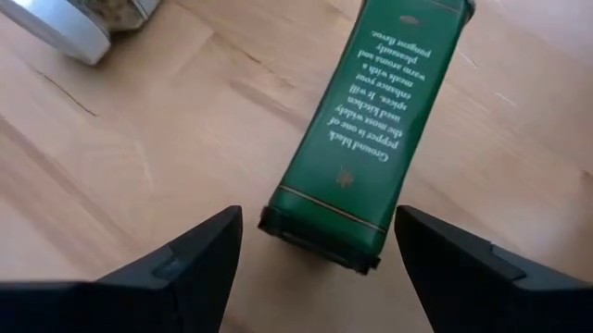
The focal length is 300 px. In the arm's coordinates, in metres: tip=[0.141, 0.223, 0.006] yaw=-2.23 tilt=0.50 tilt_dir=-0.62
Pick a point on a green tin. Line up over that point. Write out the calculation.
Green tin: at (328, 212)
Going straight down, the gripper lands at: (323, 218)
Offset right in the image ≈ -0.002 m
Offset up in the image ≈ 0.002 m
Image right, in the arm's axes = (cos(yaw), sin(yaw)) = (cos(-2.23), sin(-2.23)) = (-0.612, -0.790)
Image up, in the arm's axes = (-sin(yaw), cos(yaw)) = (0.790, -0.612)
Move = offset right × image right + offset up × image up = -0.002 × (-0.612, -0.790) + 0.002 × (0.790, -0.612) = (0.003, 0.000) m
Target = tip + move = (0.141, 0.223) + (0.003, 0.000) = (0.144, 0.223) m
Length of the move = √(0.003² + 0.000²) = 0.003 m
Already lined up (within 0.02 m)? 0.003 < 0.02, so yes
